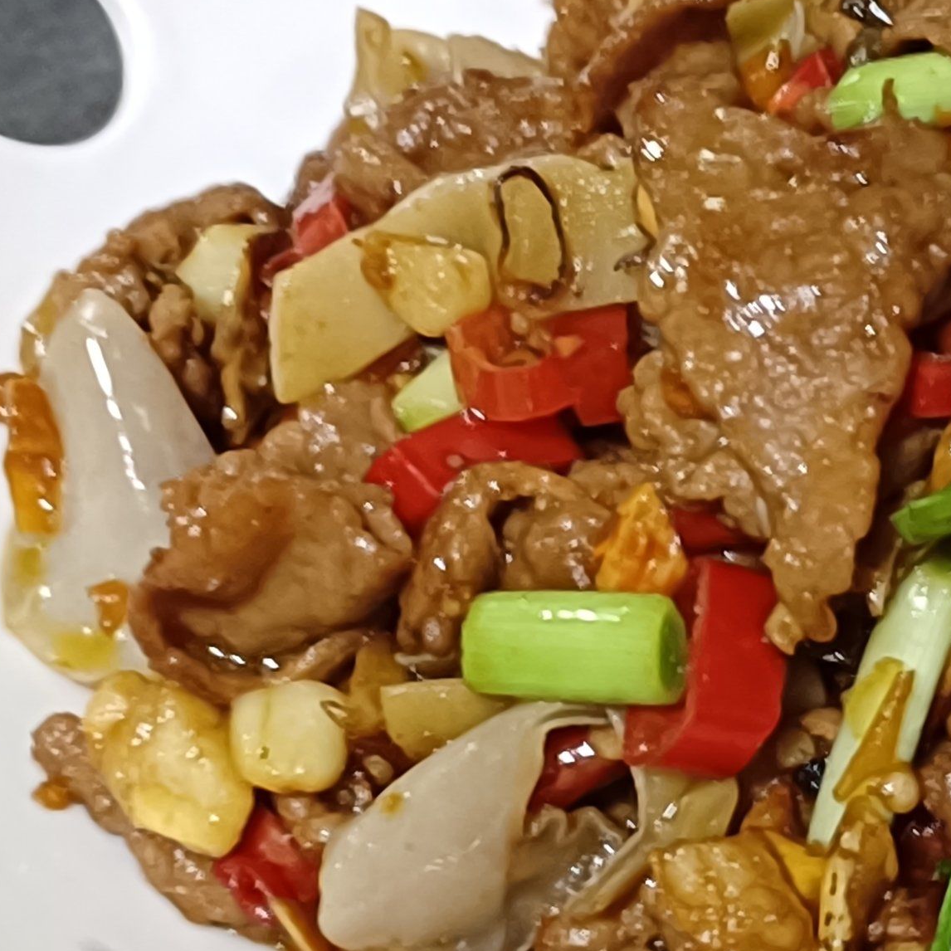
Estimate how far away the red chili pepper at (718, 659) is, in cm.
34.8
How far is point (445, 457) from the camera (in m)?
0.363
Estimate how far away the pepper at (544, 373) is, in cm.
36.9
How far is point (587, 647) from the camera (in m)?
0.371
